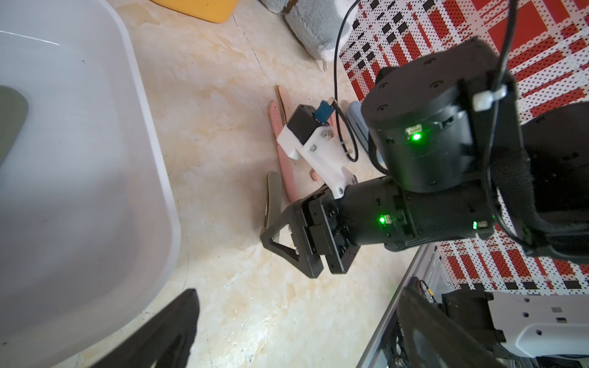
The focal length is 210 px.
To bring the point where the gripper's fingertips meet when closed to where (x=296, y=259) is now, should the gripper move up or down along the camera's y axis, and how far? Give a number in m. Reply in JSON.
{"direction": "down", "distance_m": 0.023}

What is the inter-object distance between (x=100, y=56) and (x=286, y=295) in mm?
305

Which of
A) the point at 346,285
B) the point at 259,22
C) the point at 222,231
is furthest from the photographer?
the point at 259,22

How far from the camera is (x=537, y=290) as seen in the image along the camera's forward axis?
1.622ft

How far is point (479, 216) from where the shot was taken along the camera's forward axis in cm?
13.4

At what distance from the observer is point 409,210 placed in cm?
15.8

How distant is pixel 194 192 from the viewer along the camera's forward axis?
224 mm

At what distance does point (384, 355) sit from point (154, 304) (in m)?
0.350

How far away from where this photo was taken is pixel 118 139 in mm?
193

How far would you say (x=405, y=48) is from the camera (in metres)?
0.575

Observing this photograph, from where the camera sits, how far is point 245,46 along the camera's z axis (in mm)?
355

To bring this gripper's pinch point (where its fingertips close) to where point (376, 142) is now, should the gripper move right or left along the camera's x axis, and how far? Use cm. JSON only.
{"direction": "right", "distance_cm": 4.9}

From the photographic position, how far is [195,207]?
0.221 m

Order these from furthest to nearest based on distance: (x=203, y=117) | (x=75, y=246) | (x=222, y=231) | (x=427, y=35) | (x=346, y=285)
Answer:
(x=427, y=35), (x=346, y=285), (x=203, y=117), (x=222, y=231), (x=75, y=246)

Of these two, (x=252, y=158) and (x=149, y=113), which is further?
(x=252, y=158)

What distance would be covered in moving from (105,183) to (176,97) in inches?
4.73

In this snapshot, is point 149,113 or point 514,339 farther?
point 514,339

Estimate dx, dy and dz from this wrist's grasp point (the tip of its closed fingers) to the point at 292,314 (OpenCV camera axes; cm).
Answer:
(-0.5, 10.2, 15.9)

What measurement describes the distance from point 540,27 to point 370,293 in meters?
0.597

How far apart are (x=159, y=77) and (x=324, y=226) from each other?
24.5 cm

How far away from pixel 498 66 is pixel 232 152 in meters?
0.251

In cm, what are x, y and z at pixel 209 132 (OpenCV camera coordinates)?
(-10.9, -5.8, 26.0)

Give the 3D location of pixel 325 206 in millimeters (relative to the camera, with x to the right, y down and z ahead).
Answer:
(25, 20, 178)

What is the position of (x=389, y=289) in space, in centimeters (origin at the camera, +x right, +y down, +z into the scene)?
(17.9, 19.6, 40.0)

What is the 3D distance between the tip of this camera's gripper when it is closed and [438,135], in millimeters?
103

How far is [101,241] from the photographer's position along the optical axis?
0.539ft

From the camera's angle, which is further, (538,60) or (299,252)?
(538,60)
